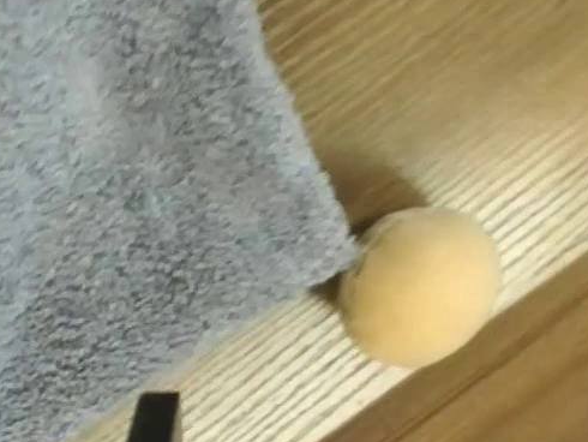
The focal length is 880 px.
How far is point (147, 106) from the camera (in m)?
0.209
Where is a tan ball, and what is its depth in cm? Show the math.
Pixel: (419, 288)
Endpoints: (357, 345), (479, 223)
Span in the image = sqrt((479 - 357)^2 + (345 - 223)^2) = 173 px
Real span: about 5.1 cm
Distance = focal length * real span / span in the image = 880 * 5.1 / 173 = 25.9 cm
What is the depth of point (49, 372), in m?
0.227
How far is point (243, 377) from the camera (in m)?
0.274
